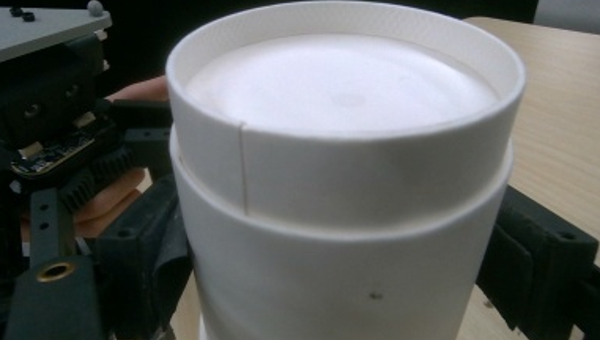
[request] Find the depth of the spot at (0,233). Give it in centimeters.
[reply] approximately 13.2 centimeters
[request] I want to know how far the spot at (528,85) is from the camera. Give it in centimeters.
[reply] approximately 37.3 centimeters
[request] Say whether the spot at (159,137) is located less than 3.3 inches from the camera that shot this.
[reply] no
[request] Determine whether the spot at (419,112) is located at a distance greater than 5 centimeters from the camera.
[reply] yes
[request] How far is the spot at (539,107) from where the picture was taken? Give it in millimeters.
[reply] approximately 340 millimeters
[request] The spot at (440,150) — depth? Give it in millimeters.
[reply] approximately 47 millimeters
